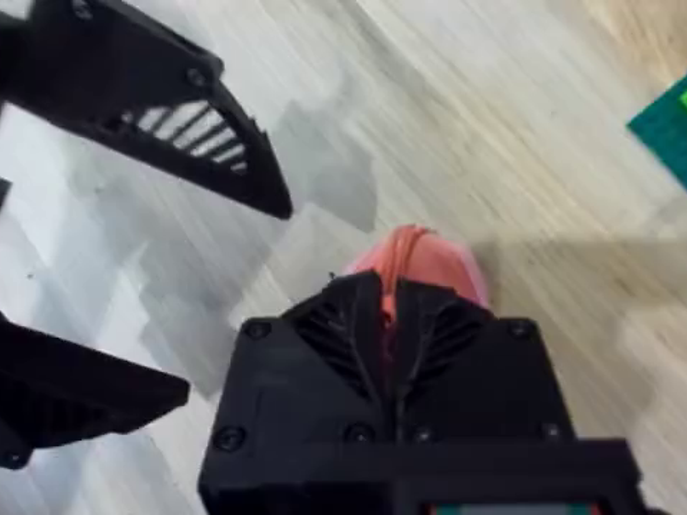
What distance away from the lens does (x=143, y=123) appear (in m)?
0.186

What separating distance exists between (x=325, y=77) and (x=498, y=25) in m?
0.107

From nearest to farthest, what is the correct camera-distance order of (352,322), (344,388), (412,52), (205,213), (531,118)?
(344,388) < (352,322) < (531,118) < (412,52) < (205,213)

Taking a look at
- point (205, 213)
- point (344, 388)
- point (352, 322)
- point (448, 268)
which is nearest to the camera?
point (344, 388)

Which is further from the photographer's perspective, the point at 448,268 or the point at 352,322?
the point at 448,268

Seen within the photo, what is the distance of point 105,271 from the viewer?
36.6 centimetres

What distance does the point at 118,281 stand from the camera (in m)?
0.362

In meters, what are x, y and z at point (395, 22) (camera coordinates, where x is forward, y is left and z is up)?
(0.311, -0.032, 0.142)

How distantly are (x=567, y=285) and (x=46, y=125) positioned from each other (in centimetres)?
36.7

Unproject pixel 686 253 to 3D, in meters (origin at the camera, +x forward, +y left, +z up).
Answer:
(0.255, -0.176, 0.002)

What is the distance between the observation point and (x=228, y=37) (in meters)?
0.346

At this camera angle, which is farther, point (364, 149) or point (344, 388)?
point (364, 149)

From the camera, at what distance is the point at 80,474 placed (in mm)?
362

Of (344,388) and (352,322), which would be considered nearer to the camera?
(344,388)

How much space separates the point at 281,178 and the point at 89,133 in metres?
0.065

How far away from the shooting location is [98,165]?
37.2 centimetres

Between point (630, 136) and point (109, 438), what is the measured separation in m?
0.367

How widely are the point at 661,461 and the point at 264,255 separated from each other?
24.6 centimetres

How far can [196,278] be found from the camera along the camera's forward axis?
34.4cm

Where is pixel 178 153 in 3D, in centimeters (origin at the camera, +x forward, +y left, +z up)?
(18.8, 5.7, 3.6)

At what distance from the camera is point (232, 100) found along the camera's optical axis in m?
0.183

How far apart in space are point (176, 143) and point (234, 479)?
0.421 ft

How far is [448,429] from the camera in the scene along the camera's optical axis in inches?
4.41
